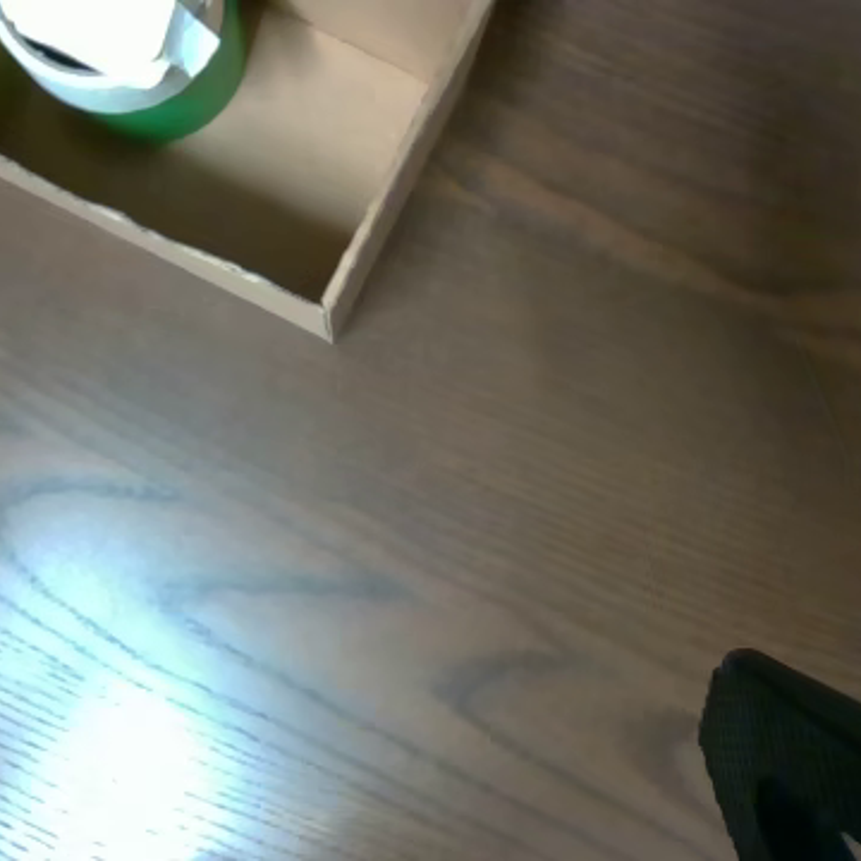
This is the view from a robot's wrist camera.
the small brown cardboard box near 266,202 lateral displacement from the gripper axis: 3.2cm to the left
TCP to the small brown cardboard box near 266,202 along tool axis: 30.4cm
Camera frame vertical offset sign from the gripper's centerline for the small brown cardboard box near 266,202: Up
